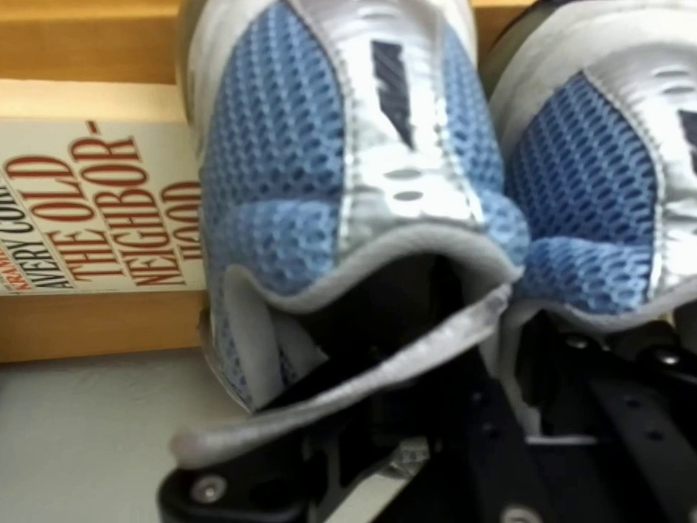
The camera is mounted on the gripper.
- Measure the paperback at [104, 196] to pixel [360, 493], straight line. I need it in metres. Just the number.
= 0.216
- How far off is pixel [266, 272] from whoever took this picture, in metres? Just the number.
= 0.095
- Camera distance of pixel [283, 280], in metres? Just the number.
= 0.093
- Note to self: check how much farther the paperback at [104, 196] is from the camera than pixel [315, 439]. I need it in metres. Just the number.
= 0.111
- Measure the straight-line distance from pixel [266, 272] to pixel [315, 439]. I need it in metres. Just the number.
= 0.031
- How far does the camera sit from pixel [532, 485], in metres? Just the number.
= 0.073
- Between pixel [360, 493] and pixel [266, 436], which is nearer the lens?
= pixel [266, 436]
